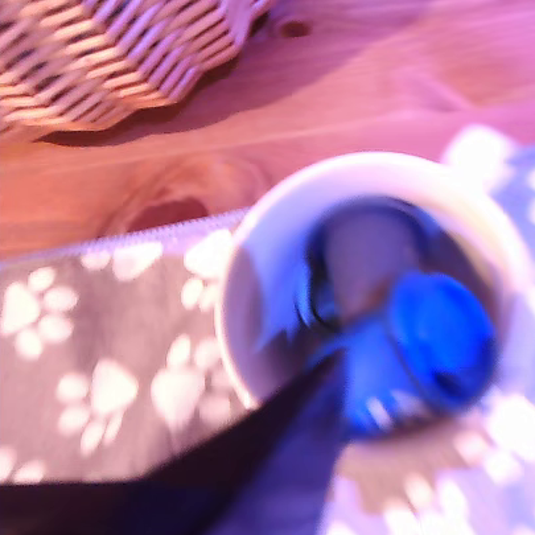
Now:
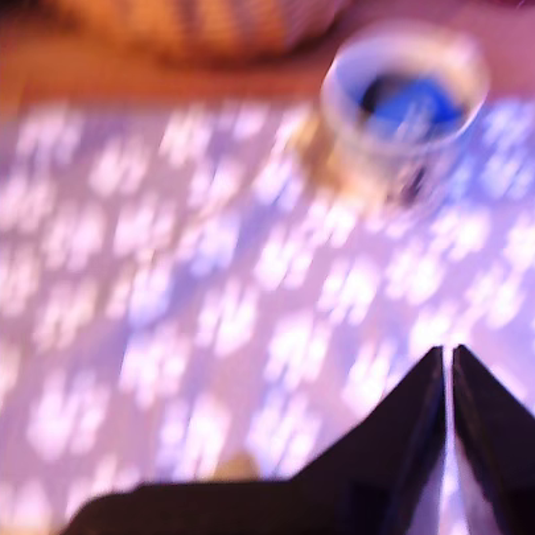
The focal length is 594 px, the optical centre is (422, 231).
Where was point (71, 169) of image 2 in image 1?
out of view
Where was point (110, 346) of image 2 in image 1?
out of view
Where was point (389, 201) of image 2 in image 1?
hidden
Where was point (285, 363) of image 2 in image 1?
out of view
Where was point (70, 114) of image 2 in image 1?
out of view
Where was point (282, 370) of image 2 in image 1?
out of view
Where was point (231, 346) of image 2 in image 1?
out of view
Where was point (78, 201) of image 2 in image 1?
out of view
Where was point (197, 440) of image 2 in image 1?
out of view
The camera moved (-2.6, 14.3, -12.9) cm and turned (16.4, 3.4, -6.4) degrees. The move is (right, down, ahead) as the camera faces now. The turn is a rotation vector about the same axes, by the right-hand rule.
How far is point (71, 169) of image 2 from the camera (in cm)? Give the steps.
In image 1: out of view, so can't triangulate
Depth ≈ 35.7 cm
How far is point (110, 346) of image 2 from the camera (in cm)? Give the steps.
In image 1: out of view, so can't triangulate
Depth ≈ 30.3 cm
